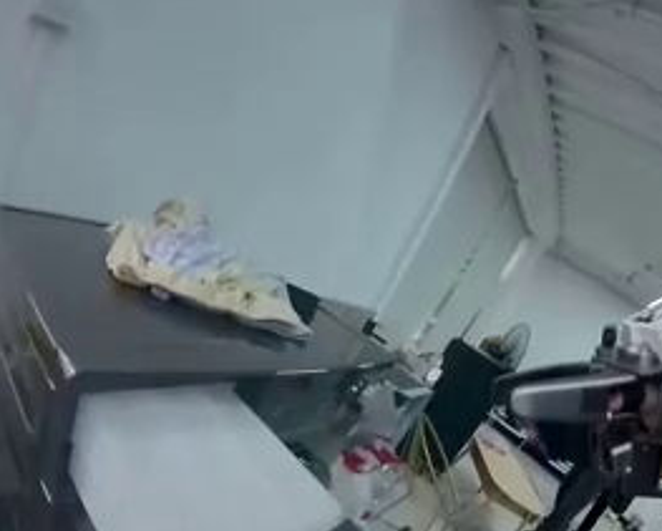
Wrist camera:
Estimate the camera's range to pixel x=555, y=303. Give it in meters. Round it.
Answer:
Depth: 5.03m.
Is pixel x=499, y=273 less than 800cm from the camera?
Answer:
Yes
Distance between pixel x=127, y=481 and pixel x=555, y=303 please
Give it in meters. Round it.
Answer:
It's about 5.78m.
